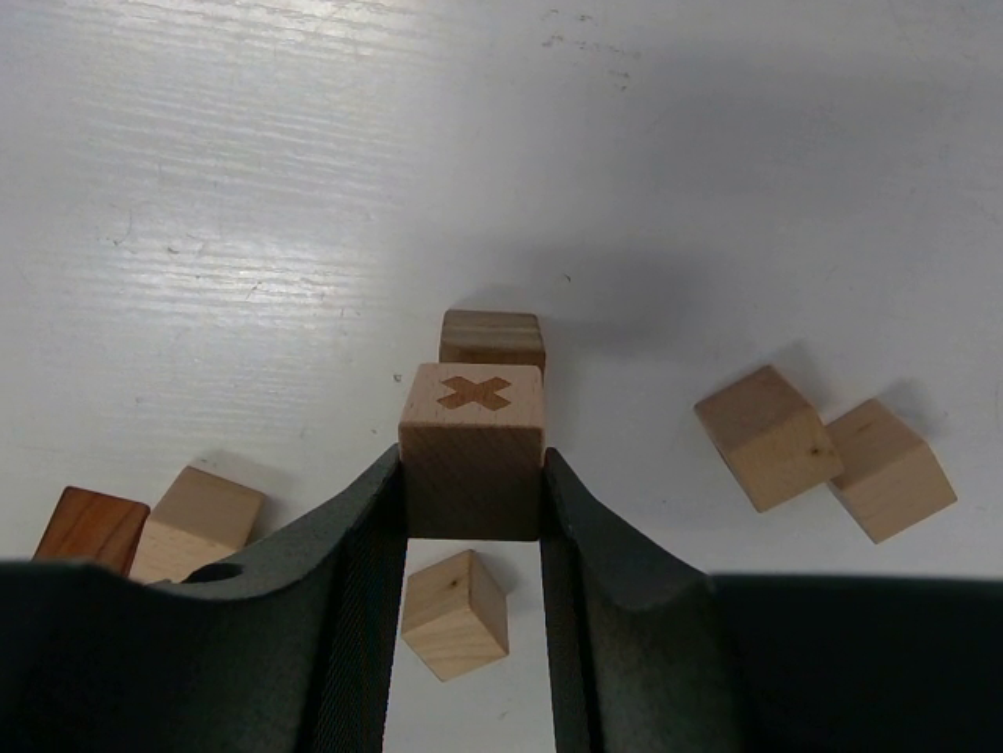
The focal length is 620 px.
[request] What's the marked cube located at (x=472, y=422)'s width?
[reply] 1.2 inches
